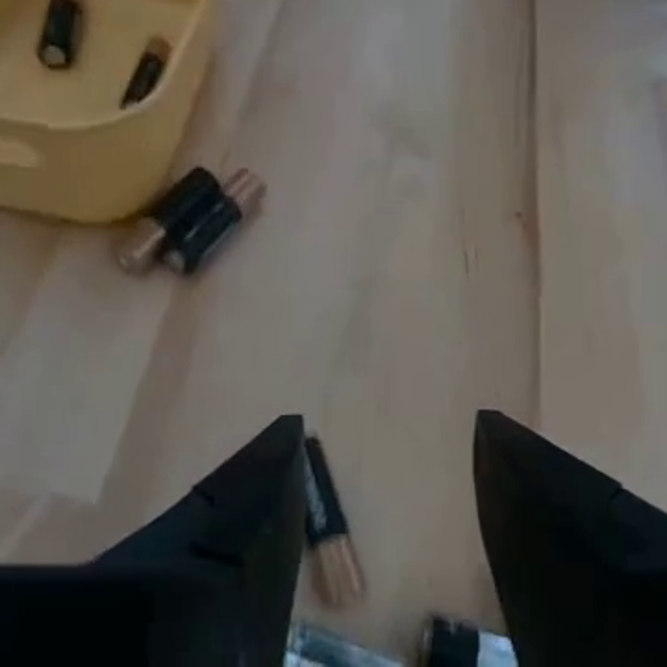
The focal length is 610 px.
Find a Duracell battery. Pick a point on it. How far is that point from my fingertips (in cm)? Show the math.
Where the fingertips would meet: at (379, 439), depth: about 10.9 cm
Duracell battery: at (328, 543), depth: about 17.4 cm
Forward = object depth - fingertip depth = 17.4 - 10.9 = 6.5 cm
Right of the fingertips: about -0.8 cm
Down from the fingertips: about 4.1 cm
Straight-line distance = sqrt(forward^2 + right^2 + down^2) = sqrt(6.5^2 + (-0.8)^2 + 4.1^2) = 7.7 cm
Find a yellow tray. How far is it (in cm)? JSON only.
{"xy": [21, 130], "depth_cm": 17.8}
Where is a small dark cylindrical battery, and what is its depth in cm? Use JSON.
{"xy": [65, 28], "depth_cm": 26.2}
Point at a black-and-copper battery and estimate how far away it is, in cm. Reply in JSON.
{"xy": [189, 251], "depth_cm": 21.5}
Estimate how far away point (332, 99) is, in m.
0.278
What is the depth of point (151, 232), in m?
0.215
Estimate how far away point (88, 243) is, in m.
0.223
